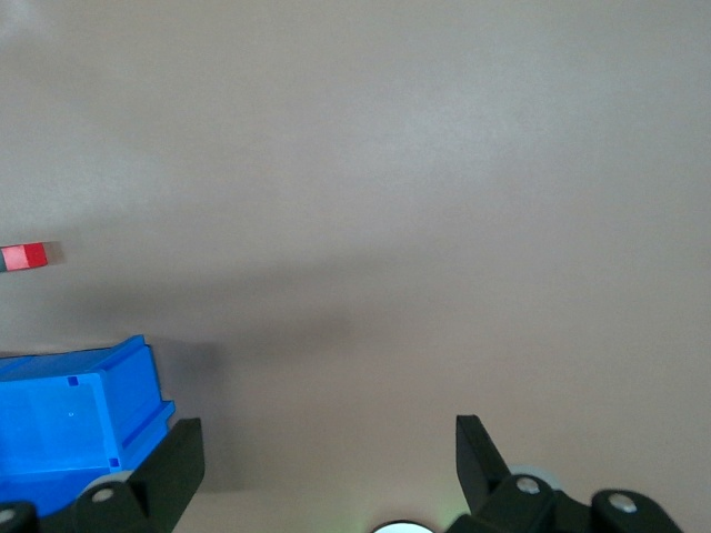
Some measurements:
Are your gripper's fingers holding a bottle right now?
No, no bottle.

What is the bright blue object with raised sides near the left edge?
It is a blue plastic bin or tray.

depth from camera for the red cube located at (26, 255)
63.4 cm

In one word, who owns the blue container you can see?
Unknown

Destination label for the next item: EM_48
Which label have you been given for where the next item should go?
The next item should go to EM_48.

